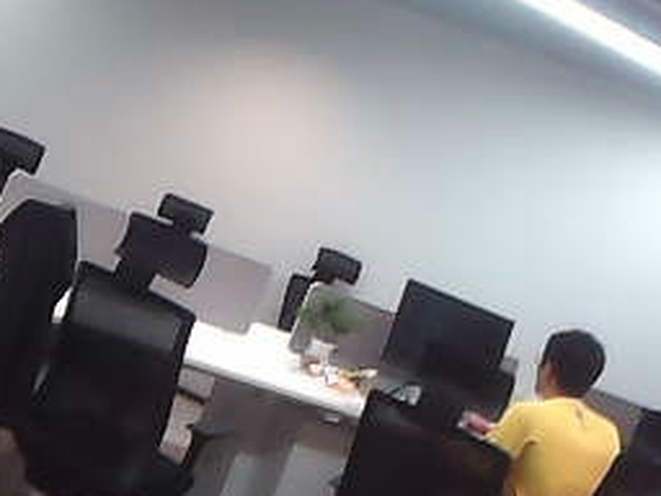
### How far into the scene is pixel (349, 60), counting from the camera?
It's roughly 629.5 cm from the lens.

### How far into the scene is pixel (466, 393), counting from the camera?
It's roughly 365.2 cm from the lens.

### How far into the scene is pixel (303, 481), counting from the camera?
It's roughly 457.0 cm from the lens.

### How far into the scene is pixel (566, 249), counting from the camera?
It's roughly 626.9 cm from the lens.

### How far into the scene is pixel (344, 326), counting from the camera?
It's roughly 502.7 cm from the lens.

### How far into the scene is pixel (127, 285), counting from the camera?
It's roughly 358.9 cm from the lens.

